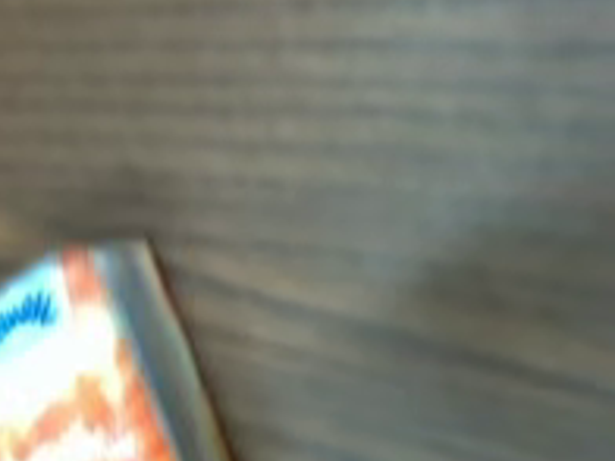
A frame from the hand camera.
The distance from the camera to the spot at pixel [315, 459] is 9.1 inches.
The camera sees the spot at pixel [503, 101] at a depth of 8.3 inches.
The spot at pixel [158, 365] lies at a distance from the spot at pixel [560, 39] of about 4.1 inches.
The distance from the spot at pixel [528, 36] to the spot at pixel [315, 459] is 3.9 inches.
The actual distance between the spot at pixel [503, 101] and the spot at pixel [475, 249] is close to 1.2 inches.
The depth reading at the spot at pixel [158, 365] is 8.7 inches.
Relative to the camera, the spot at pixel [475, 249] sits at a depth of 8.5 inches.
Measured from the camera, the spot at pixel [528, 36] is 8.2 inches away.
